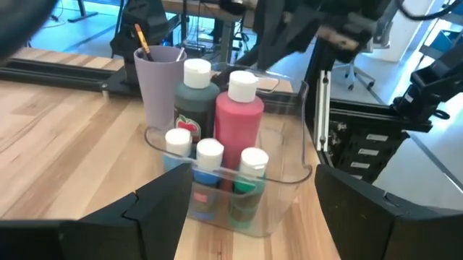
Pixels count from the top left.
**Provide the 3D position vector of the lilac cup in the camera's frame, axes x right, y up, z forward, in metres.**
-0.107, 0.074, 0.332

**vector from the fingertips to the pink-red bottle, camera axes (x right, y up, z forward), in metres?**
-0.006, 0.027, 0.119

